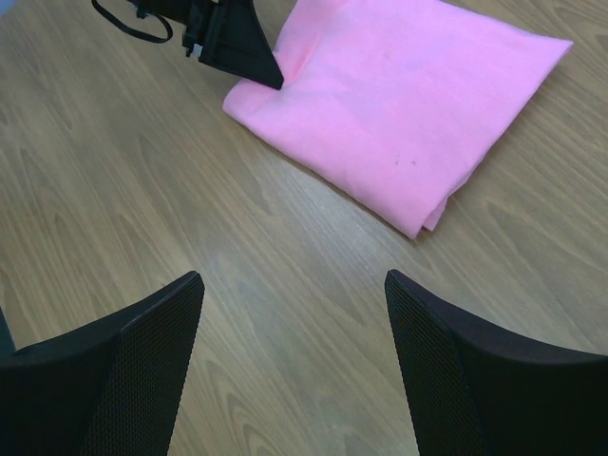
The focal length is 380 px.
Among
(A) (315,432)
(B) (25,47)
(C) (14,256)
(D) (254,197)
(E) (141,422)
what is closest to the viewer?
(E) (141,422)

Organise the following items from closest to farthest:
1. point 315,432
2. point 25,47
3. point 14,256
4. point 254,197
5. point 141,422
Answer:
point 141,422 < point 315,432 < point 254,197 < point 14,256 < point 25,47

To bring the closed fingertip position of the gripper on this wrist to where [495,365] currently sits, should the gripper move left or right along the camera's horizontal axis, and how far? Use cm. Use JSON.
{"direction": "right", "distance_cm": 3.8}

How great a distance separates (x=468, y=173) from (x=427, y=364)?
23.9 cm

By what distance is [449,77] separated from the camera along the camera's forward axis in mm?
331

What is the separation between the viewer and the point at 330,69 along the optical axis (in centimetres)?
36.2

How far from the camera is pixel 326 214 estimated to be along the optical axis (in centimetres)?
34.5

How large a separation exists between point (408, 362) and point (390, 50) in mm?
315

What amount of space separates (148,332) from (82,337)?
0.018m

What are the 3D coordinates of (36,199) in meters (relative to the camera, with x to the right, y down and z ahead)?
(-0.319, -0.037, 0.440)

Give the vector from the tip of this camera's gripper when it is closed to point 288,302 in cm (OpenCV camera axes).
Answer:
(-1.0, 4.5, 18.6)

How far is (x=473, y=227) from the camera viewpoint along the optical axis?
311 millimetres

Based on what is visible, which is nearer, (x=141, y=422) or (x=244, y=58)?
(x=141, y=422)

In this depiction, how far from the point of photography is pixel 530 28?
1.105ft

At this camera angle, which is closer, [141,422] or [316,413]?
[141,422]

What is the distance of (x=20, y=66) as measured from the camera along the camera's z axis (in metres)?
0.500

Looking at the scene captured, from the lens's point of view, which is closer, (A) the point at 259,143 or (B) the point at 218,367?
(B) the point at 218,367

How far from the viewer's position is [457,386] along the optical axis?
0.265ft

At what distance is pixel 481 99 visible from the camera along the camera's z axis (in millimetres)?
317

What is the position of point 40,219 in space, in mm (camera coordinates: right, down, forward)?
(-308, -13, 431)

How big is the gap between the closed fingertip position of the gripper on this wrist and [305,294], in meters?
0.188

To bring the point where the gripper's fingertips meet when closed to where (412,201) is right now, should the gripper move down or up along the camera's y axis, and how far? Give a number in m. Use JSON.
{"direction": "up", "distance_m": 0.043}

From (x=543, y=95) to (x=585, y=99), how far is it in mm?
31

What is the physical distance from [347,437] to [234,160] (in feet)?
0.897

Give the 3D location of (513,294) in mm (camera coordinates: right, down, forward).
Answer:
(163, 50, 292)

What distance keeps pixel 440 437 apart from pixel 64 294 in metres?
0.425

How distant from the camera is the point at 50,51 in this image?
49.2cm
